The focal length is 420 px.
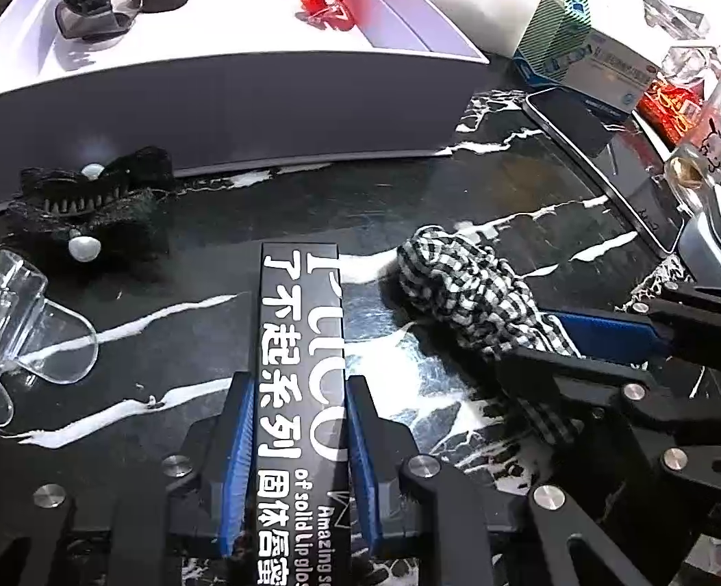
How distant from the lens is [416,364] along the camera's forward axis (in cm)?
14.8

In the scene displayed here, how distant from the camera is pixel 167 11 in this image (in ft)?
0.725

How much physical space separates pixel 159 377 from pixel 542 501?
11.4cm

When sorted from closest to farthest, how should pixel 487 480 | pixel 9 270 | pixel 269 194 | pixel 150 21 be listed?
pixel 9 270 → pixel 487 480 → pixel 269 194 → pixel 150 21

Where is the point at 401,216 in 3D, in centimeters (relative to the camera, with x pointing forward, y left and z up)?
(18.0, -1.8, 3.3)

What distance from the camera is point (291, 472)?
0.103 m

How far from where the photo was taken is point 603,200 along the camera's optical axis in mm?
234

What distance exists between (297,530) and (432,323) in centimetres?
9.0

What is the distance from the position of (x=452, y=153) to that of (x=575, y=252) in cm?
8.4

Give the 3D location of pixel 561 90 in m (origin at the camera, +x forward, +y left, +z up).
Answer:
(0.277, -0.165, 0.154)

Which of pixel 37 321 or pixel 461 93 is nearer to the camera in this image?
pixel 37 321

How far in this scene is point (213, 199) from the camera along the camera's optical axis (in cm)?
15.9

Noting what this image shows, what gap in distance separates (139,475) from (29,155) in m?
0.130

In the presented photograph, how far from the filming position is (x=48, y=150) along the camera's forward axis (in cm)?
11.9

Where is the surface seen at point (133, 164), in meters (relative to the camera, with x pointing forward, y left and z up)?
(0.127, 0.078, 0.045)

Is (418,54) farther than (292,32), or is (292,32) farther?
(292,32)

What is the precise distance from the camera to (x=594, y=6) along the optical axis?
0.225 metres

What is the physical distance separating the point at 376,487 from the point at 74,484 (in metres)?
0.093

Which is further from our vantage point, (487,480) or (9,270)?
(487,480)

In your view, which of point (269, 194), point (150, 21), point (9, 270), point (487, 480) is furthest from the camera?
point (150, 21)

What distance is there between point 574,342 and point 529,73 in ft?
0.767

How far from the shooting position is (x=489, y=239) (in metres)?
0.187

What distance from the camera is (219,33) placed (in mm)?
217
